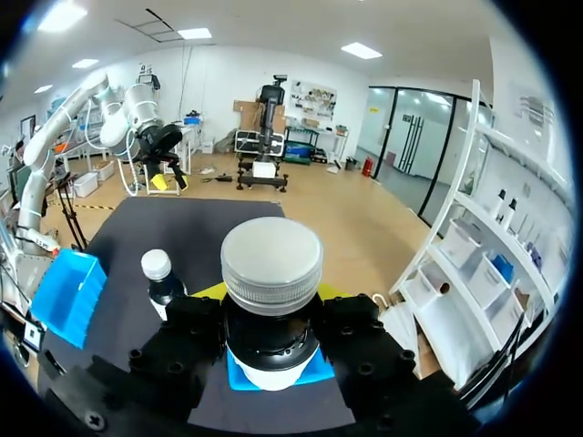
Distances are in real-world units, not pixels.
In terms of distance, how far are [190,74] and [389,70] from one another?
4348mm

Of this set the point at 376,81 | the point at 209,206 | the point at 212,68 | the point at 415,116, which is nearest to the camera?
the point at 209,206

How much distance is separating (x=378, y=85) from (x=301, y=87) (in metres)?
1.94

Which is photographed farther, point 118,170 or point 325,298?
point 118,170

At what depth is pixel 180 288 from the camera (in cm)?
24.6

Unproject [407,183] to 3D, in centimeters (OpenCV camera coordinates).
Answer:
(245.0, -57.0, 310.5)

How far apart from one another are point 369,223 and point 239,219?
2128 mm

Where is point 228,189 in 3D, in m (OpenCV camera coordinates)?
(-0.698, -0.310, 2.505)

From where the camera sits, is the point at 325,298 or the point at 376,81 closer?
the point at 325,298

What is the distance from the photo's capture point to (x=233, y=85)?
333.8cm

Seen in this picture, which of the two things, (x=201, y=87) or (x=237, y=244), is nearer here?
(x=237, y=244)

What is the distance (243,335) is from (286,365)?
32 mm

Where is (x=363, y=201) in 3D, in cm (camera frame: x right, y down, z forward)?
(131.9, -17.9, 285.2)

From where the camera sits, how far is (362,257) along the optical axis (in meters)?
1.77

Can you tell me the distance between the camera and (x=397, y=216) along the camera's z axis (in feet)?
8.68

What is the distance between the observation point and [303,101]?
3.84m

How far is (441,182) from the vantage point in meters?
2.33

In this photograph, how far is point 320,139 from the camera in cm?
434.1

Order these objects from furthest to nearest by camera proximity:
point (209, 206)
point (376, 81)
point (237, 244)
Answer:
point (376, 81)
point (209, 206)
point (237, 244)

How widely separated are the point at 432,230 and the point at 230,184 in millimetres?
2434

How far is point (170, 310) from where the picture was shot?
0.07 metres

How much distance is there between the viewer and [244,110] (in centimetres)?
352.8

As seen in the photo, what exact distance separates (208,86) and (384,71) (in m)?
3.98
